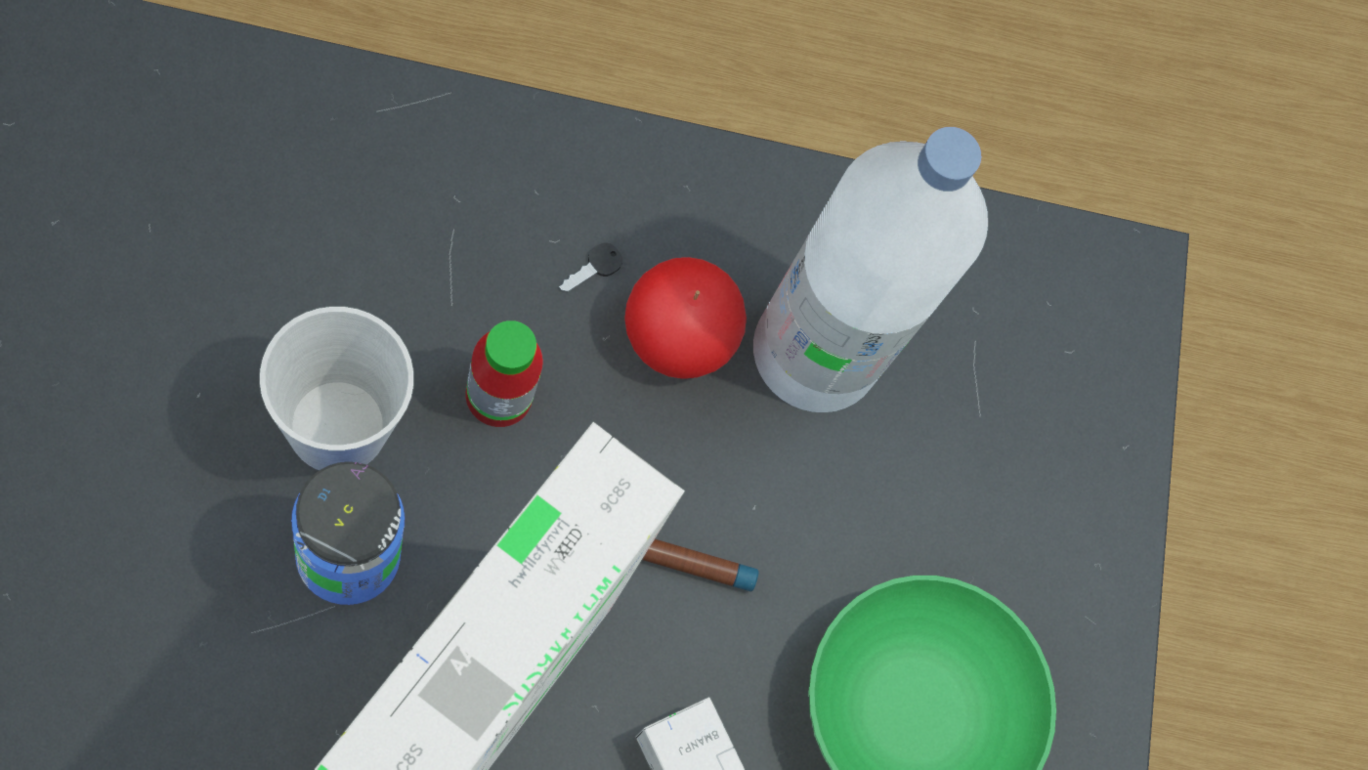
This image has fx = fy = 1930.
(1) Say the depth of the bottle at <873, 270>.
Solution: About 1.07 metres
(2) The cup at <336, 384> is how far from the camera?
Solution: About 1.23 metres
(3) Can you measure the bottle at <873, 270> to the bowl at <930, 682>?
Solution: About 0.31 metres
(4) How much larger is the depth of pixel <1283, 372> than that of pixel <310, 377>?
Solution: About 0.99 metres
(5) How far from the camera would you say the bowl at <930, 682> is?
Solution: About 1.24 metres
